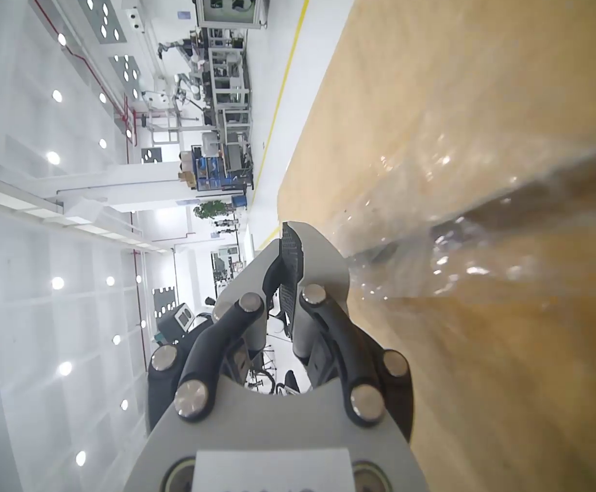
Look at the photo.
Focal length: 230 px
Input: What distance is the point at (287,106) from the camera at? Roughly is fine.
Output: 8 ft.
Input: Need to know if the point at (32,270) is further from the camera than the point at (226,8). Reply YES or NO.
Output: YES.
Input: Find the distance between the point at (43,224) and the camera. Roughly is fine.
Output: 12 ft.
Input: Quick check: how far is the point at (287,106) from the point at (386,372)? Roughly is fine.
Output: 9 ft.
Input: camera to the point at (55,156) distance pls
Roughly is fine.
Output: 12 ft.
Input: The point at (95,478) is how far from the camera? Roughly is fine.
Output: 11 ft.
